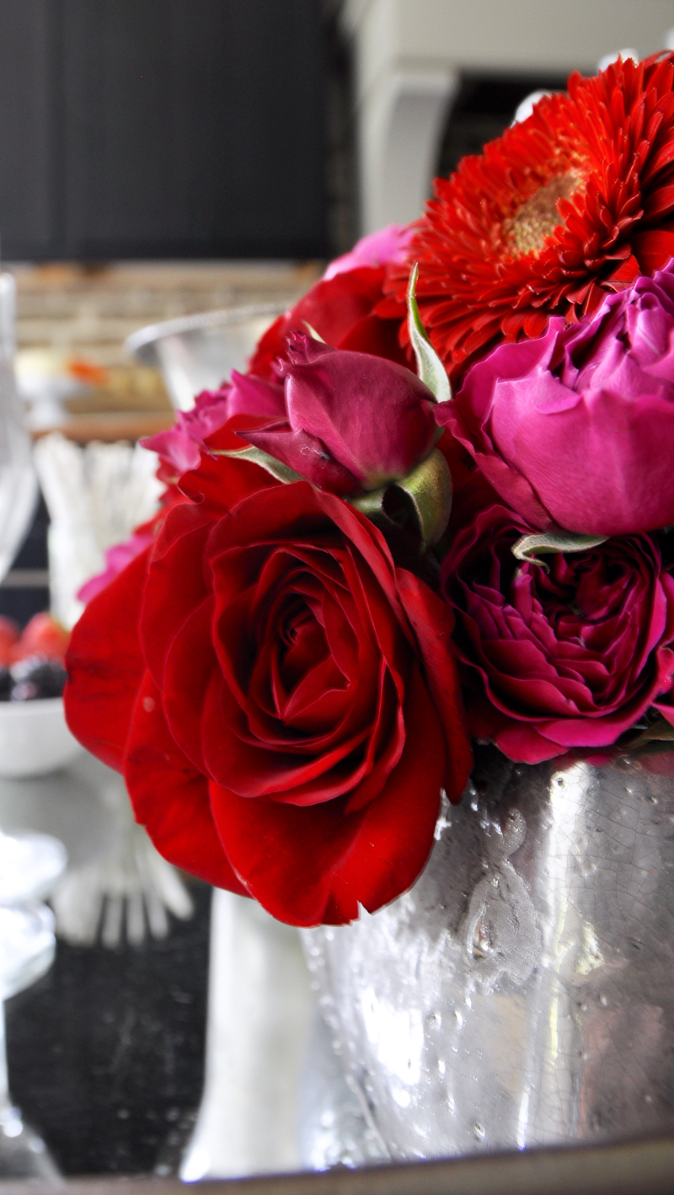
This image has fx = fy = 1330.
Query: Estimate depth: the red rose petal at (339, 841).
Result: approximately 0.276 meters
Query: What's the range from the camera to the green leaf at (425, 348)?
Result: approximately 0.293 meters
Query: Along the viewing direction, how far away is the pink garden rose at (348, 417)?
Result: approximately 0.268 meters
